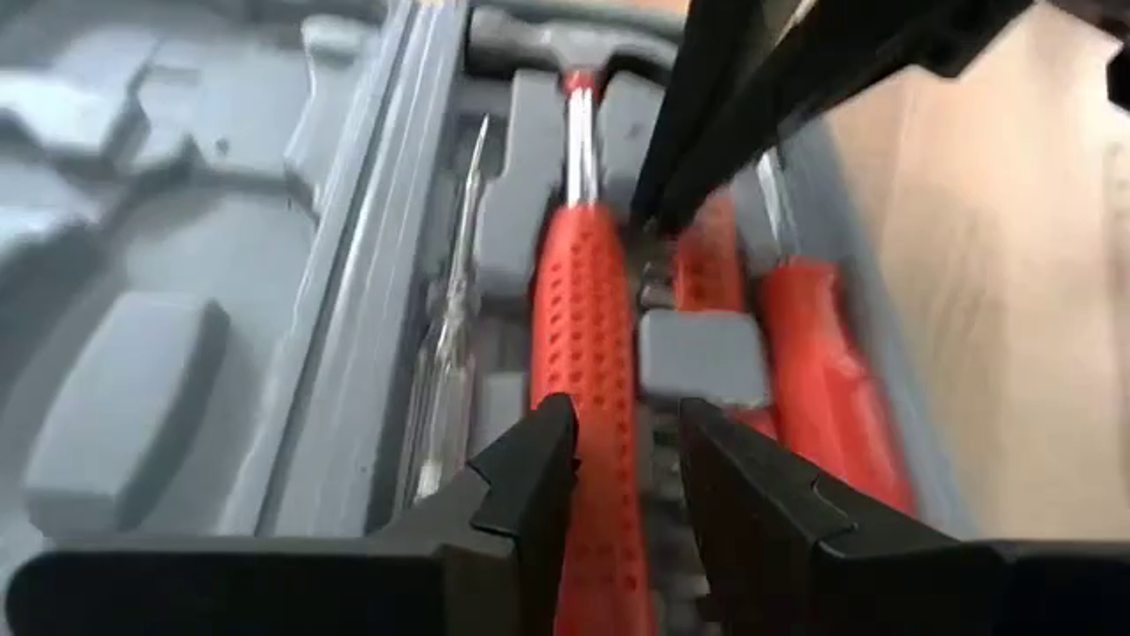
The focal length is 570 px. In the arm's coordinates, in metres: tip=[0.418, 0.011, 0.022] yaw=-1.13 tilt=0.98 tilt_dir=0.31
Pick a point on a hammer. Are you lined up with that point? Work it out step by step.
Hammer: pixel (583, 318)
Going straight down, the gripper lands at: (614, 436)
Offset right in the picture ≈ -0.007 m
Offset up in the picture ≈ 0.027 m
Picture right, in the arm's axes = (cos(yaw), sin(yaw)) = (cos(-1.13), sin(-1.13)) = (0.427, -0.904)
Picture up, in the arm's axes = (-sin(yaw), cos(yaw)) = (0.904, 0.427)
Move = offset right * picture right + offset up * picture up = -0.007 * (0.427, -0.904) + 0.027 * (0.904, 0.427) = (0.021, 0.018) m
Goal = tip + move = (0.418, 0.011) + (0.021, 0.018) = (0.439, 0.029) m
Distance to move = sqrt(0.021^2 + 0.018^2) = 0.028 m
Lined up (within 0.02 m)? 0.028 >= 0.02, so no
